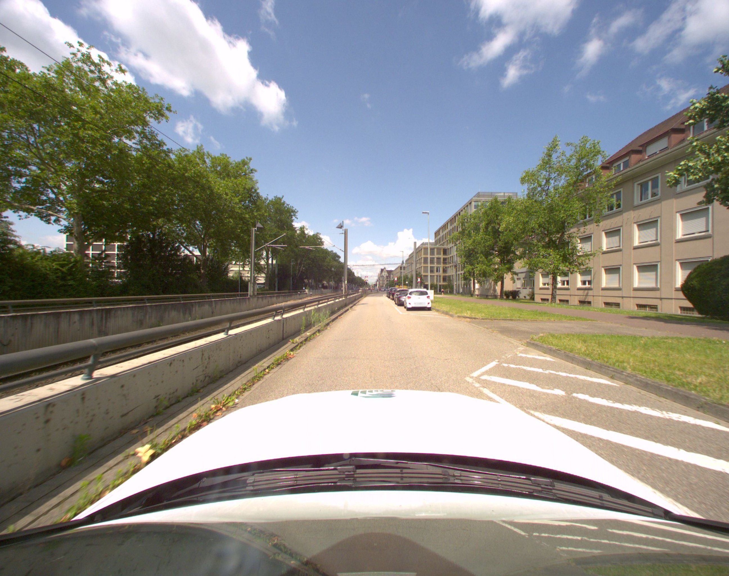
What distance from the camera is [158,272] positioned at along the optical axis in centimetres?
2658

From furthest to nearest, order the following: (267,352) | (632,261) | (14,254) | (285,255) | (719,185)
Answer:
(285,255) > (632,261) > (14,254) > (719,185) > (267,352)

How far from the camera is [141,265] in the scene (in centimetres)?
2532

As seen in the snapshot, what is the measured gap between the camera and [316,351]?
676 centimetres

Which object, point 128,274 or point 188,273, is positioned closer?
point 128,274

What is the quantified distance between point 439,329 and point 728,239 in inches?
886

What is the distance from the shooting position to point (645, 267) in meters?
23.3

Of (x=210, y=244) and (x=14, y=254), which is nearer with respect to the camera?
(x=14, y=254)

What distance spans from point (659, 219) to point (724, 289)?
11.1 meters

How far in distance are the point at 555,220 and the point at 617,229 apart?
675 centimetres

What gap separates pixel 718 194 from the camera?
32.0ft

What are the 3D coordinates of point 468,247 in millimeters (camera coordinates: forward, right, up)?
(44170, 16075, 6300)

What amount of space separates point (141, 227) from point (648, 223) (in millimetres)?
42696

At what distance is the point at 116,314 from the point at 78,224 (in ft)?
49.8

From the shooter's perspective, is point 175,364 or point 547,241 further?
point 547,241

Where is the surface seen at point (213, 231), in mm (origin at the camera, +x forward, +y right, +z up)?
(32836, -18861, 6462)

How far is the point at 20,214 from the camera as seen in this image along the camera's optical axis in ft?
64.3

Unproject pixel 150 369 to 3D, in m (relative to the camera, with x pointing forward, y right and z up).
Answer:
(3.09, -2.48, -0.93)

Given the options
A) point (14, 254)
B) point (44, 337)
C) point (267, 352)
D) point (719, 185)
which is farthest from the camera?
point (14, 254)

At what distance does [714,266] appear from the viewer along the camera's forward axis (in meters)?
14.6

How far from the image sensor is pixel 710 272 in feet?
48.1

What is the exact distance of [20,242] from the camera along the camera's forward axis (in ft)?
50.8

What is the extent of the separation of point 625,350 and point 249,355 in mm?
8269
